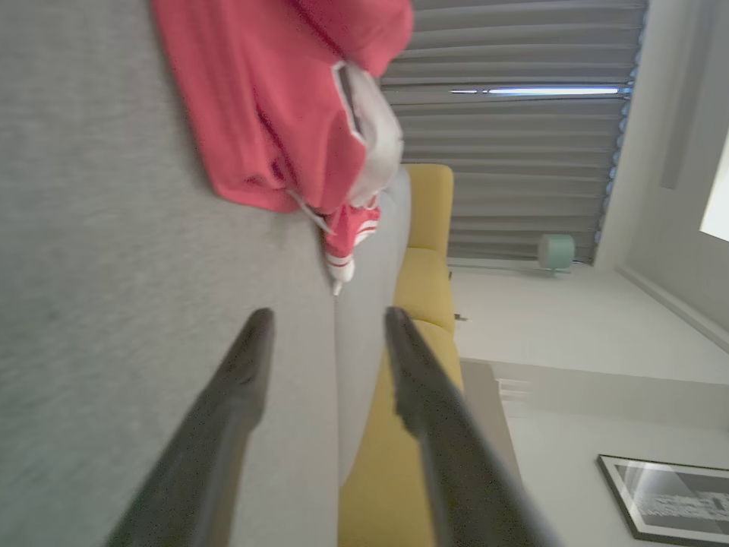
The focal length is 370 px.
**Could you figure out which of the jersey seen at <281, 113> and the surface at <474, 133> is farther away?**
the surface at <474, 133>

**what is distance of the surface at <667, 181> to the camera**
3.10m

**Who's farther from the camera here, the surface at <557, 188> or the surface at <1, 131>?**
the surface at <557, 188>

